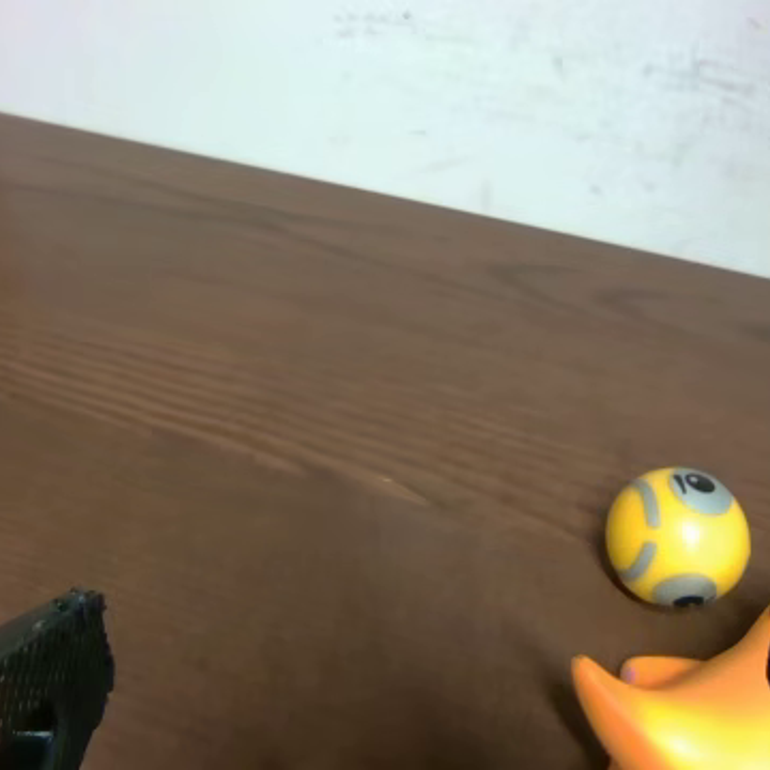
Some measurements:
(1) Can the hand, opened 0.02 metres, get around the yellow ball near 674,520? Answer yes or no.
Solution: no
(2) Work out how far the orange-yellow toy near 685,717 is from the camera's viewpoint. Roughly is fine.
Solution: Approximately 0.20 metres.
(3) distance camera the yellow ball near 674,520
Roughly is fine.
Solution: About 0.27 metres from the camera.
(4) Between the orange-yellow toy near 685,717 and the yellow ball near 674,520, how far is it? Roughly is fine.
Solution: Best guess: 0.09 metres.
